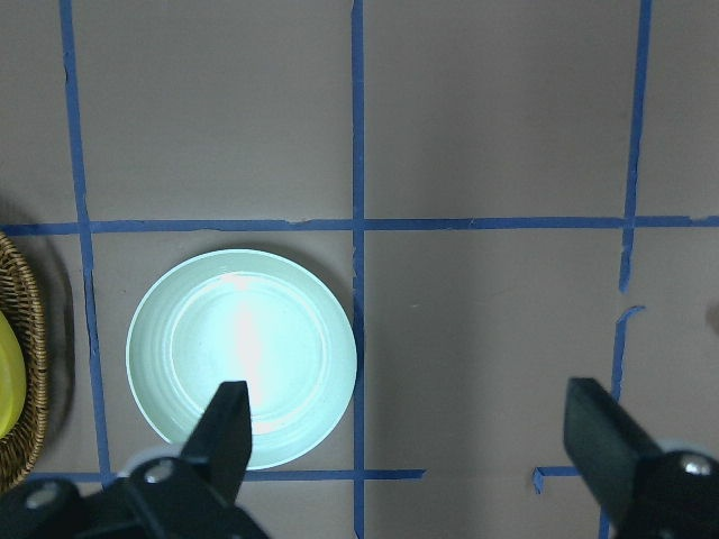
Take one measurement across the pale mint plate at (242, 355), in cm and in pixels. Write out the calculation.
Real span ≈ 19.8 cm
Edges: (131, 318), (352, 392)
Span in the image = √((352 - 131)² + (392 - 318)²) = 233 px
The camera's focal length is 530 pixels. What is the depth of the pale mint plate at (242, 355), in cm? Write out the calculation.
Depth = focal length × real span / span in the image = 530 × 19.8 / 233 = 45.0 cm
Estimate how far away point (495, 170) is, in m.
0.455
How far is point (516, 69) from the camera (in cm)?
44.2
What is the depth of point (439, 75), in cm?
44.2
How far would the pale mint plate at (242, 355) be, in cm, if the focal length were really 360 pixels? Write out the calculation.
Depth = focal length × real span / span in the image = 360 × 19.8 / 233 = 30.6 cm
